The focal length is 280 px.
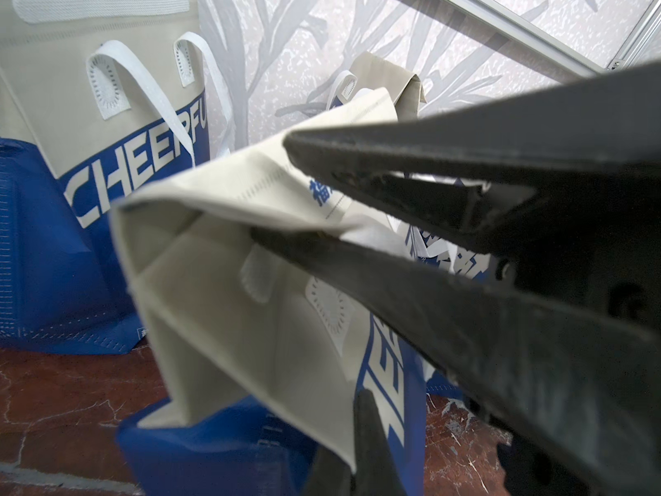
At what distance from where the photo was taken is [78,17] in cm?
15.5

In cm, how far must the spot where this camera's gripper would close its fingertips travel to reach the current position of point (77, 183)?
18.5

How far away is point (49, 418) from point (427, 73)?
2.267ft

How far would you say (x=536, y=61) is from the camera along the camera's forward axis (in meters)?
0.583

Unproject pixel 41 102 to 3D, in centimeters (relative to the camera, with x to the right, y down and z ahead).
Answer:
(-13.6, -6.4, 14.4)

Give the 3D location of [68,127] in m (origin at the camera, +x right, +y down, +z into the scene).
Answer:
(-0.136, -0.059, 0.158)

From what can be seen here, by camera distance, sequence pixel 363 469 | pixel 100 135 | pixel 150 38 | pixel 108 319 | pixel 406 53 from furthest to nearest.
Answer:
1. pixel 406 53
2. pixel 108 319
3. pixel 150 38
4. pixel 100 135
5. pixel 363 469

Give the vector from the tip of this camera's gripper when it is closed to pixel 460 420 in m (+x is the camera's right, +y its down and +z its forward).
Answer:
(0.138, 0.131, 0.204)

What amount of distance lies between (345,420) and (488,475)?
291 millimetres

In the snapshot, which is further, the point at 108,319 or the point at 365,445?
the point at 108,319

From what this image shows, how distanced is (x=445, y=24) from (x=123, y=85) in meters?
0.559

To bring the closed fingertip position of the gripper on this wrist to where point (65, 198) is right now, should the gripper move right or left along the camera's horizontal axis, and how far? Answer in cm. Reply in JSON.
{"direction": "left", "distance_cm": 15.0}

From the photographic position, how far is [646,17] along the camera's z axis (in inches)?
21.82

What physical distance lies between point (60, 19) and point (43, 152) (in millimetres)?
61

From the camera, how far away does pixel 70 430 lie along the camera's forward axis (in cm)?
22.4

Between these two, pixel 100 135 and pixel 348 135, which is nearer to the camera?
pixel 348 135

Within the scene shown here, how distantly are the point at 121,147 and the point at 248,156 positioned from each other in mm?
168

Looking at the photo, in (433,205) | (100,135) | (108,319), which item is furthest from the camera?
(108,319)

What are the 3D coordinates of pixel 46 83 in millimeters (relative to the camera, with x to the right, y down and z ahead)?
(-135, -74, 145)

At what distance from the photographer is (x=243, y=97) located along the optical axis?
20.04 inches

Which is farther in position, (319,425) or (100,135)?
(100,135)

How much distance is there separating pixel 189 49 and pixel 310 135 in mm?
251

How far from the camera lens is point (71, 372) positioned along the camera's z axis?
0.252m

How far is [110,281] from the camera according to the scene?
0.693ft

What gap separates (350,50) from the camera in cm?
50.0

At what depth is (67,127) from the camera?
0.517ft

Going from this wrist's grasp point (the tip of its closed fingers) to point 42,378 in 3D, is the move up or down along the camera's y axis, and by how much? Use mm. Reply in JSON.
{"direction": "down", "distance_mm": 48}
